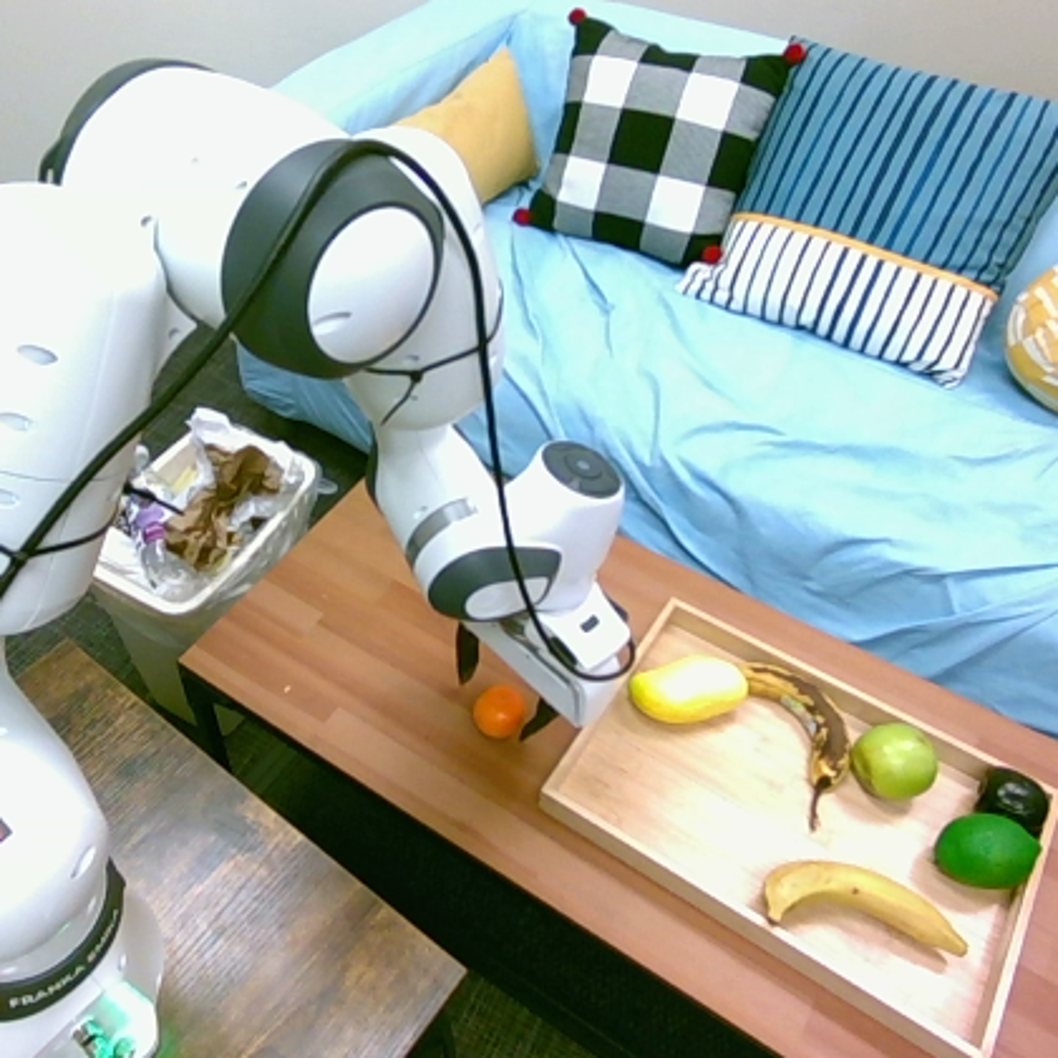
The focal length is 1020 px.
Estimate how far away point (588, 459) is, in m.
0.822
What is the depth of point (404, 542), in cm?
83.8
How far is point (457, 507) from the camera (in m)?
0.810
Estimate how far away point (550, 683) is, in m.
0.950
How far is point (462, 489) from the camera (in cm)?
82.2
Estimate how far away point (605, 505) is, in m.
0.805
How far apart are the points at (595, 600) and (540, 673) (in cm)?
9.6
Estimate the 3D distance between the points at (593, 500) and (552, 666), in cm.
20.7
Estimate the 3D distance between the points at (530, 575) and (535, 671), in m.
0.198
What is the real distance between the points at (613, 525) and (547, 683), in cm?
20.0
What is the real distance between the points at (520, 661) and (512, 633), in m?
0.030
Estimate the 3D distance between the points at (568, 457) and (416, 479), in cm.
12.3
